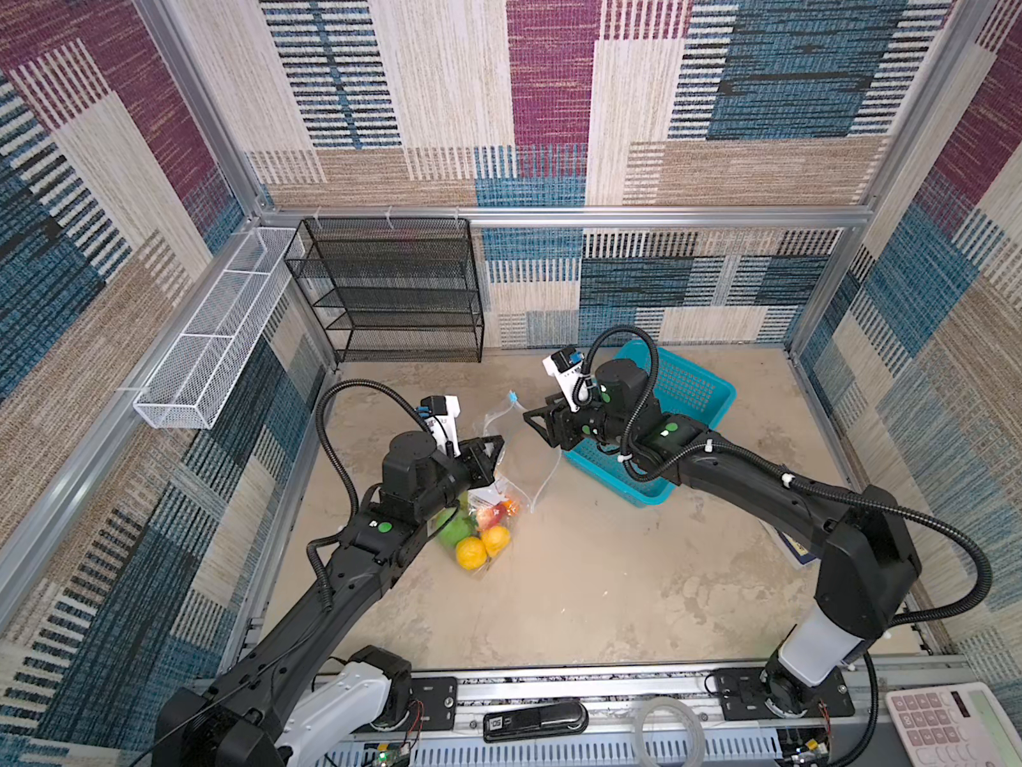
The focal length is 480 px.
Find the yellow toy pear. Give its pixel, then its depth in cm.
(471, 550), 85.3 cm
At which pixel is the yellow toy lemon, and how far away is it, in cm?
(497, 539), 87.7 cm
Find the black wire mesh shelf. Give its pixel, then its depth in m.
(389, 289), 1.124 m
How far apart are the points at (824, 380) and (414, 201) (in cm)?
100.3
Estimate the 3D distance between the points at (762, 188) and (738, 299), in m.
0.284
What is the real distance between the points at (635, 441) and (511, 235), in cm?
58.5
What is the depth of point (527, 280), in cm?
111.3
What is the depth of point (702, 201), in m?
0.966
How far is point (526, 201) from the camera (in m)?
0.954
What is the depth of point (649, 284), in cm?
112.7
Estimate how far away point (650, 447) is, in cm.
61.6
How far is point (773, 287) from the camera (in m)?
1.137
